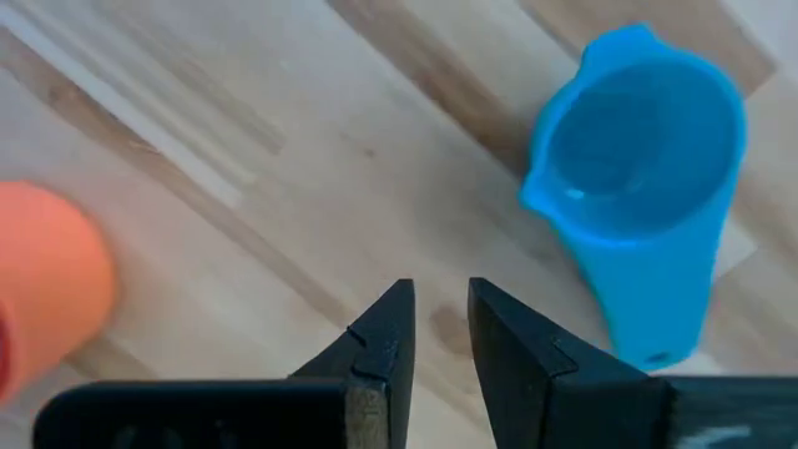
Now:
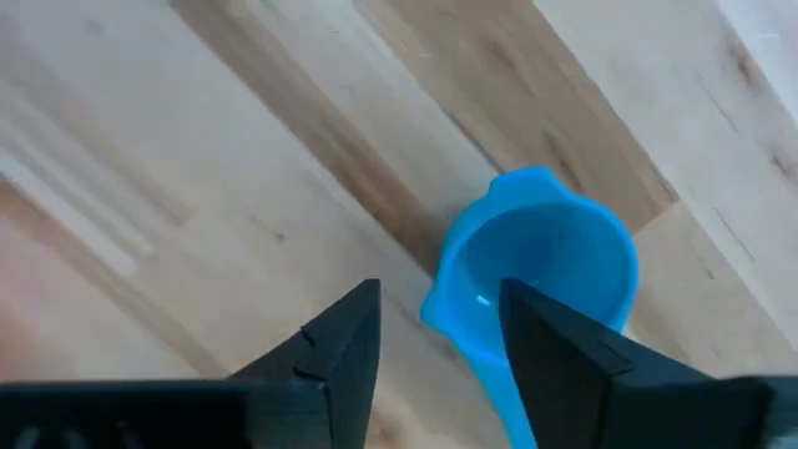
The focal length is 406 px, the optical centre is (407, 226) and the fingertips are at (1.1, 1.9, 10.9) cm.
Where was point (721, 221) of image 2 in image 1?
out of view
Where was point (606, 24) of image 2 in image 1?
out of view
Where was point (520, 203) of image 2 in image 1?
[618, 66]
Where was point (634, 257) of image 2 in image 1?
[741, 123]
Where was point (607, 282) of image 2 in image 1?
[710, 155]
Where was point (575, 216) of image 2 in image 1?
[676, 77]
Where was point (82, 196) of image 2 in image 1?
[187, 132]
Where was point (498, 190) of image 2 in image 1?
[593, 55]
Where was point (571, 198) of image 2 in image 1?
[673, 53]
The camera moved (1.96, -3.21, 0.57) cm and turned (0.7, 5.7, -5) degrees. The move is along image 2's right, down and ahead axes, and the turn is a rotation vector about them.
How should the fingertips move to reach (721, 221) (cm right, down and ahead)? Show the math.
Same point in image 1: out of view, so can't triangulate
Depth ≈ 14.8 cm
Right of the camera ≈ 11.6 cm
Down from the camera ≈ -0.2 cm
Offset = (right, down, depth) - fingertips = (11.6, -0.2, 14.8) - (1.1, 1.9, 10.9) = (10.5, -2.1, 3.9) cm
Would the fingertips close on that exact spot? no
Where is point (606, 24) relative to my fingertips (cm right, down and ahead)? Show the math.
Same point in image 1: out of view, so can't triangulate
Depth ≈ 13.2 cm
Right of the camera = (x - centre x) · depth / focal length = (606 - 407) · 13.2 / 406 = 6.5 cm
Down from the camera = (y - centre y) · depth / focal length = (24 - 226) · 13.2 / 406 = -6.6 cm
Offset = (right, down, depth) - fingertips = (6.5, -6.6, 13.2) - (1.1, 1.9, 10.9) = (5.4, -8.5, 2.3) cm
Would the fingertips close on that exact spot? no
